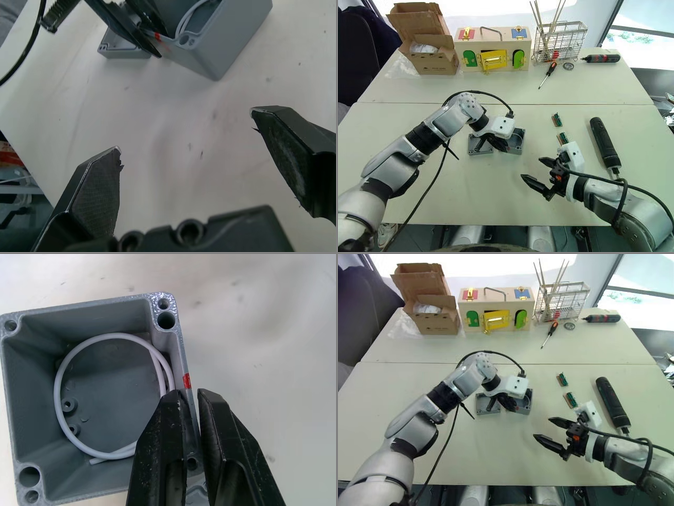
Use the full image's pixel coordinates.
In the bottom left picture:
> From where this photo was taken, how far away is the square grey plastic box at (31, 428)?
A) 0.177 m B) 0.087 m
B)
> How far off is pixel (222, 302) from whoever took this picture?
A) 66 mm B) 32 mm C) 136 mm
C)
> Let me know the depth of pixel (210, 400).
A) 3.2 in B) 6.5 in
A)
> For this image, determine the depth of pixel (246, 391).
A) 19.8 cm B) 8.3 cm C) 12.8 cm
C)
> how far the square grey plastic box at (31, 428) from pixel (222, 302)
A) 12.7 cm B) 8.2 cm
A)
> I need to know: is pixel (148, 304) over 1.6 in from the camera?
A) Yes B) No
A)
